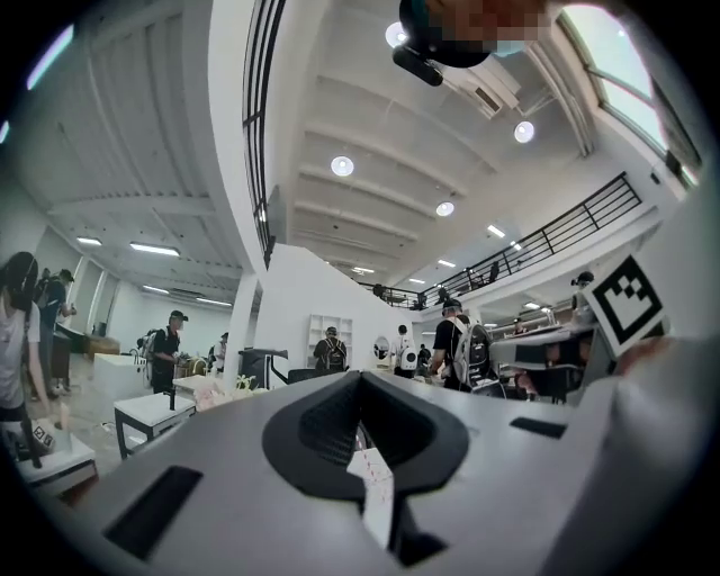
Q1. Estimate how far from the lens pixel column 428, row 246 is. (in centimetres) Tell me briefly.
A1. 765 centimeters or so.

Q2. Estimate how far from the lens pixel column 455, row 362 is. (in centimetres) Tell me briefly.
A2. 113 centimeters or so.

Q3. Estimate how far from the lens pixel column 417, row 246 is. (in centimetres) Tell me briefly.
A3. 823 centimeters or so.

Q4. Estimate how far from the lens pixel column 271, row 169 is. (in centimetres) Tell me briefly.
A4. 320 centimeters or so.

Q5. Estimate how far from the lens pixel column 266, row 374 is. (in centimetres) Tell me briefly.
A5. 209 centimeters or so.

